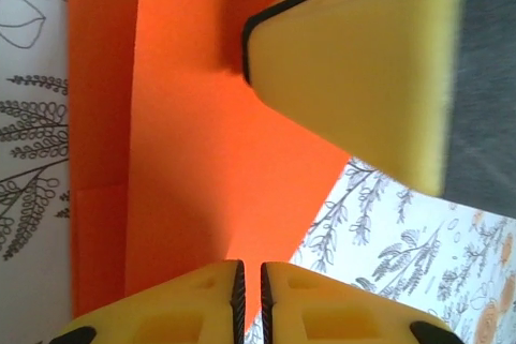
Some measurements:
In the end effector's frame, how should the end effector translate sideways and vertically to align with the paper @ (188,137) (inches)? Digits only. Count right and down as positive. [-0.6, -1.0]
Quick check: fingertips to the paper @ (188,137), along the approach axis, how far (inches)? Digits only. 0.7
